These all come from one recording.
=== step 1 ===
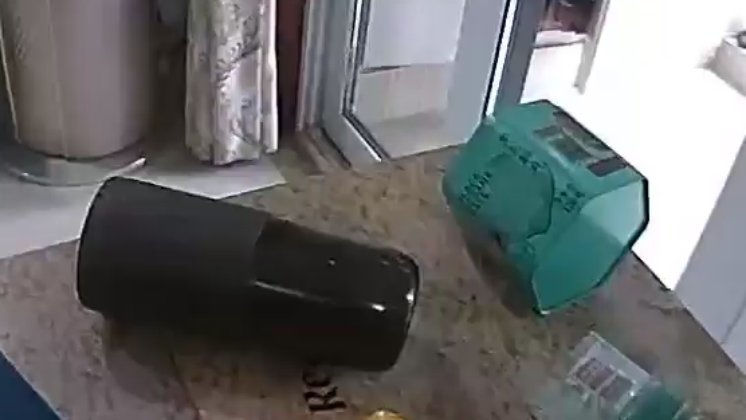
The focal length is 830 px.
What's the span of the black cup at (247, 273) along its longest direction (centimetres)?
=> 17.6 cm
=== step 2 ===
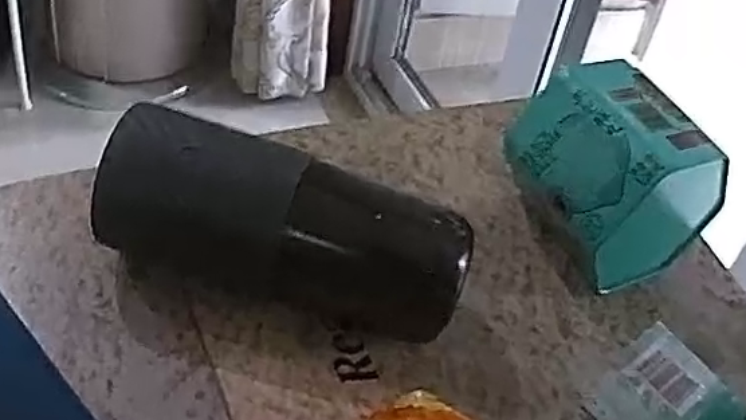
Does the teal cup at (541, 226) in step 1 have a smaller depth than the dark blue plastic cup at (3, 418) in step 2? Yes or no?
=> no
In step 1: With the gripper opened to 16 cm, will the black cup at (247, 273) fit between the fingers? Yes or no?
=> yes
